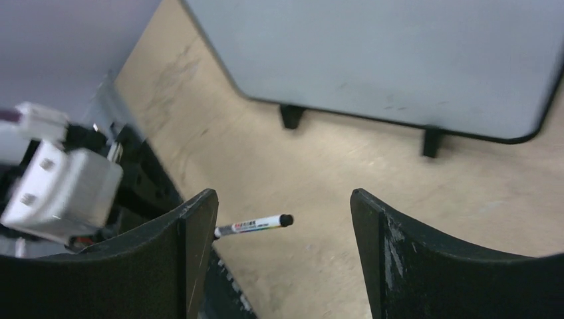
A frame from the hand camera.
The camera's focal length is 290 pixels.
Comparing the surface at <402, 251> and the surface at <332, 265>, the more distant object is the surface at <332, 265>.
Comparing the surface at <383, 73> and the surface at <533, 102>, the more distant object is the surface at <383, 73>.
Comparing the surface at <532, 229> and the surface at <537, 36>, the more distant object is the surface at <532, 229>.
